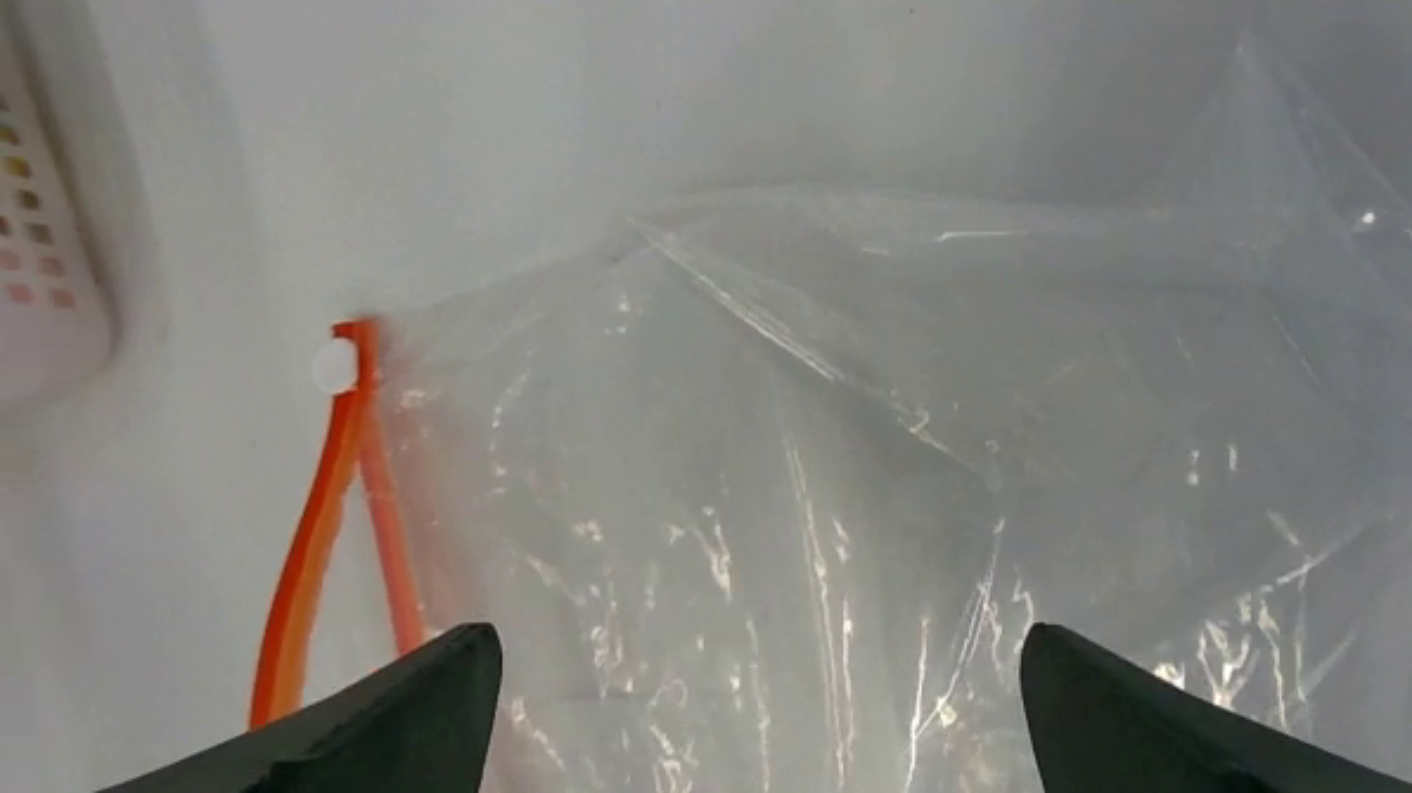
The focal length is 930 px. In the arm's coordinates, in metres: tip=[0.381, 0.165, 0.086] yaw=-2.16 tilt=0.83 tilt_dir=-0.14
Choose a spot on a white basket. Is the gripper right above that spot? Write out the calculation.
White basket: at (55, 327)
Spot straight below the gripper: (894, 569)
Gap right in the image ≈ -0.259 m
Gap up in the image ≈ 0.062 m
Image right, in the arm's axes = (cos(yaw), sin(yaw)) = (cos(-2.16), sin(-2.16)) = (-0.556, -0.831)
Image up, in the arm's axes = (-sin(yaw), cos(yaw)) = (0.831, -0.556)
Move = gap right × image right + gap up × image up = -0.259 × (-0.556, -0.831) + 0.062 × (0.831, -0.556) = (0.196, 0.181) m
Target = tip + move = (0.381, 0.165) + (0.196, 0.181) = (0.577, 0.346) m
Distance to move = √(0.196² + 0.181²) = 0.267 m
Lined up (within 0.02 m)? 0.267 ≥ 0.02, so no
